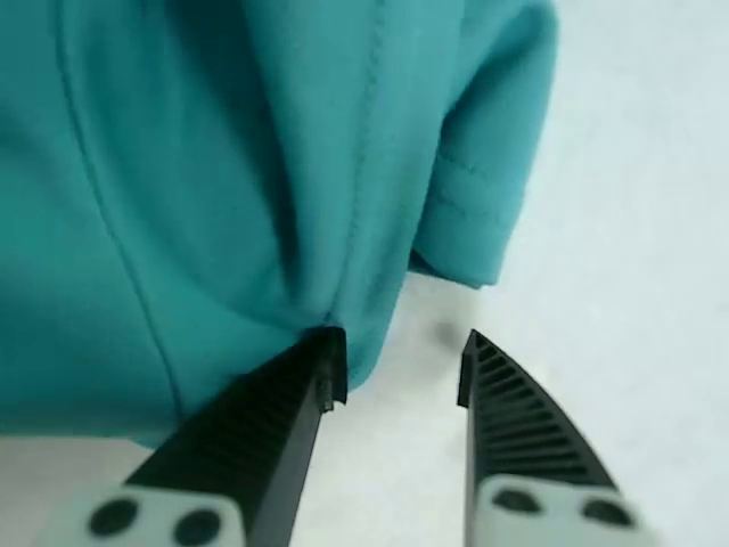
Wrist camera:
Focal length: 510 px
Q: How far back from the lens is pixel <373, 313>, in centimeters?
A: 12.3 centimeters
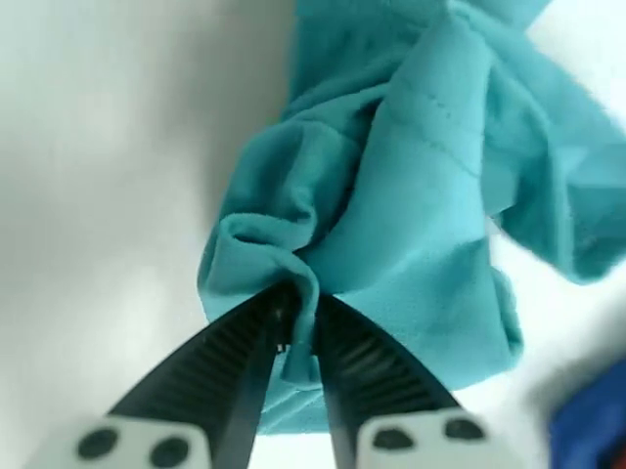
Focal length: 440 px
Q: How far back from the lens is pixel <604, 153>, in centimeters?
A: 16.1 centimeters
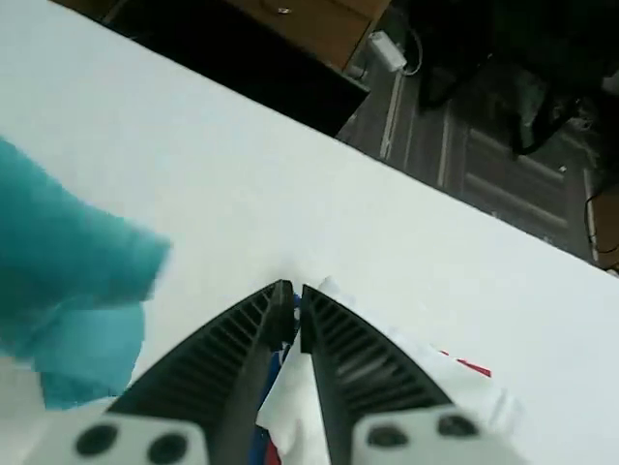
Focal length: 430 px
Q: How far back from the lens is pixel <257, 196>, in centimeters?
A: 39.9 centimeters
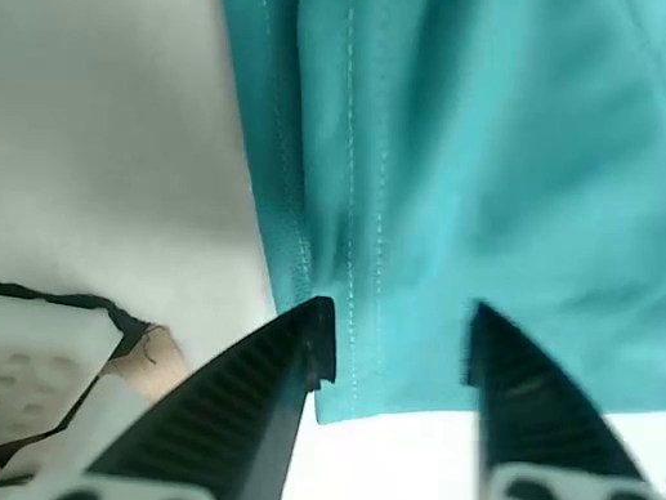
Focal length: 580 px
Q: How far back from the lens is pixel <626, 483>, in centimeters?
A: 7.6 centimeters
